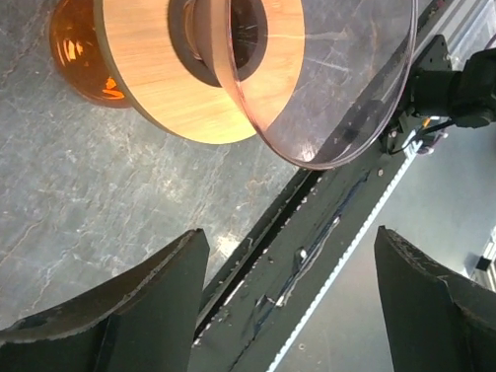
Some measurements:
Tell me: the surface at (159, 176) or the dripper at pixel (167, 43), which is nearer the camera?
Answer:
The dripper at pixel (167, 43), I think.
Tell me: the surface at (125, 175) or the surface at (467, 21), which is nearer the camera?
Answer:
The surface at (125, 175), I think.
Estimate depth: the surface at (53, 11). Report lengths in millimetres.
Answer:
Somewhere near 299 millimetres.
